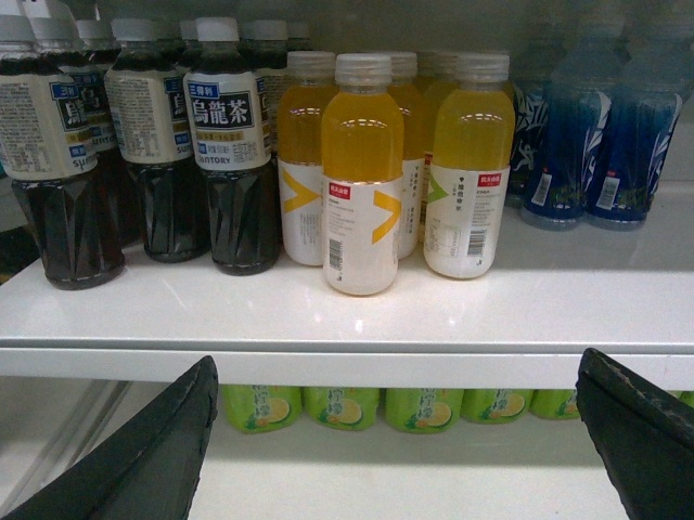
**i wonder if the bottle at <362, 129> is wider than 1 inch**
Yes

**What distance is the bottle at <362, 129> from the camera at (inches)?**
Roughly 12.3 inches

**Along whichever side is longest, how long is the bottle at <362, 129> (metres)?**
Roughly 0.185 metres

